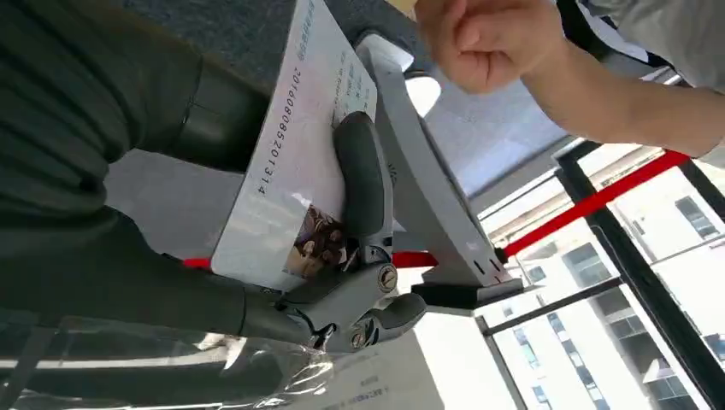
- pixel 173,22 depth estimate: 1031mm
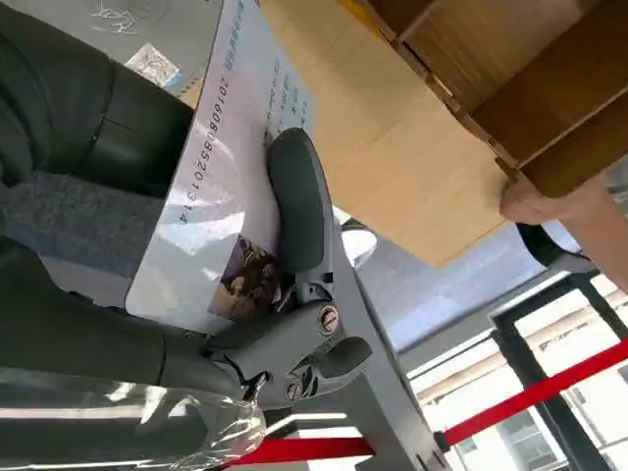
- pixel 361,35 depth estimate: 275mm
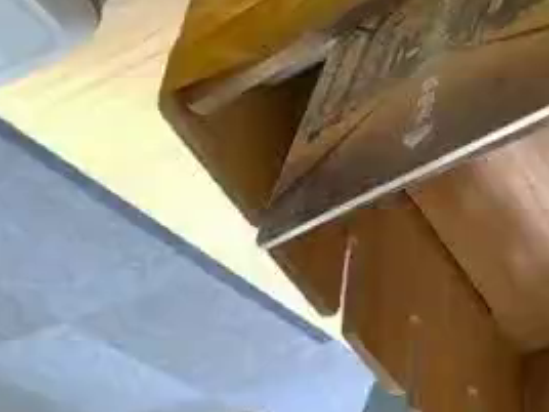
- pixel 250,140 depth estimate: 187mm
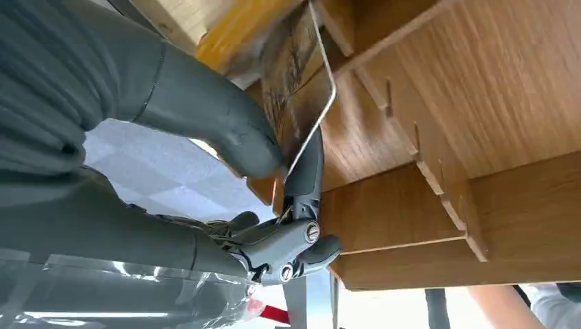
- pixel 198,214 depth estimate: 2734mm
